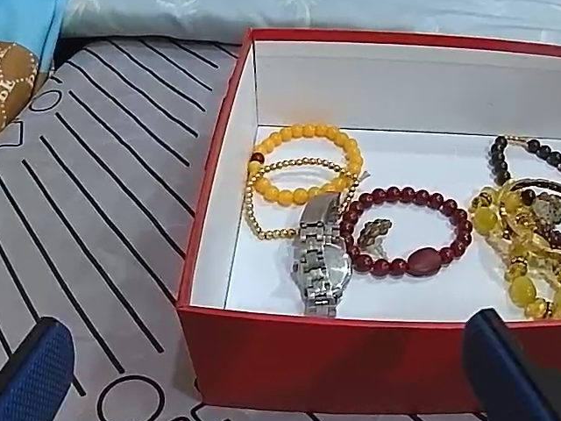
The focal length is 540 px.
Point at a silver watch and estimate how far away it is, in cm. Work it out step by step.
Position in the image: (318, 252)
Opposite edges: (293, 261), (346, 252)
Span in the image = sqrt((346 - 293)**2 + (261 - 252)**2) = 54 px
Actual span ~ 2.4 cm
Depth = focal length * actual span / span in the image = 540 * 2.4 / 54 = 24.0 cm
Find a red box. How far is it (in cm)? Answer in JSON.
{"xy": [426, 105], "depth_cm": 30.5}
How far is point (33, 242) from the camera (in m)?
0.26
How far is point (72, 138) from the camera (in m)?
0.32
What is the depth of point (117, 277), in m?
0.24
